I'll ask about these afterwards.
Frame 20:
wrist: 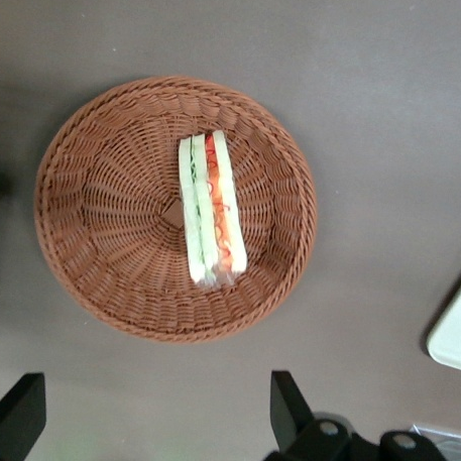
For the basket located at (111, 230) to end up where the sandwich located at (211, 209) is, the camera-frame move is 115 millimetres to the right, 21 millimetres up and 90 millimetres back.
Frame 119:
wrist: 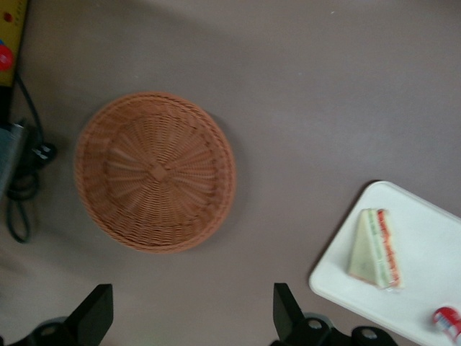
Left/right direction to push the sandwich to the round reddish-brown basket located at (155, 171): left.
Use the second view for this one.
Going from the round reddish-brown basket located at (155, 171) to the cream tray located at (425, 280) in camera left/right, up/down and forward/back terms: 534 millimetres to the right, 219 millimetres down and 25 millimetres forward.
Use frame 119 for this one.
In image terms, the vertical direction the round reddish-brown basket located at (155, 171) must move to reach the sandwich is down.
